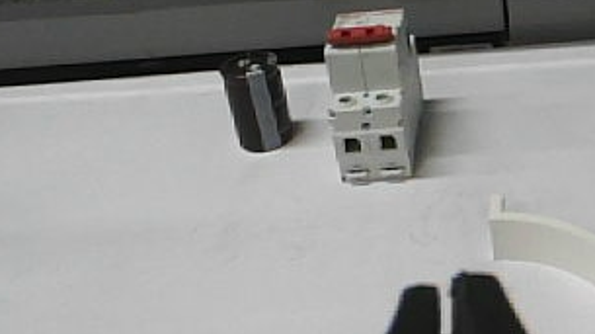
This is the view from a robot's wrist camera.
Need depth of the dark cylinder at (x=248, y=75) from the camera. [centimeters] 48.5cm
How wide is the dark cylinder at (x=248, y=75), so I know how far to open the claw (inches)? 1.1in
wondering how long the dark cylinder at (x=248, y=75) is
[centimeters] 5.2cm
